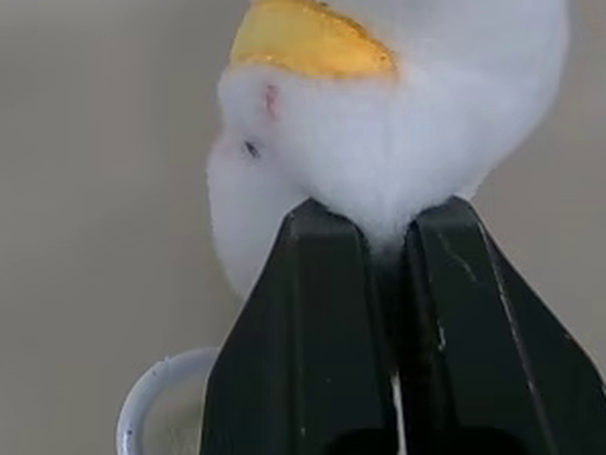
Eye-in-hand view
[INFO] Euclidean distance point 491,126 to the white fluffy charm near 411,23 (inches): 0.6
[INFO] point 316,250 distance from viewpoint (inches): 3.0
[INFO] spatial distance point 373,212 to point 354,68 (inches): 0.6
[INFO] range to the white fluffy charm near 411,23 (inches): 3.3
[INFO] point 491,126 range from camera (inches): 3.5
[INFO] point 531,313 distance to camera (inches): 2.8
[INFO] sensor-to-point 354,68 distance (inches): 3.3
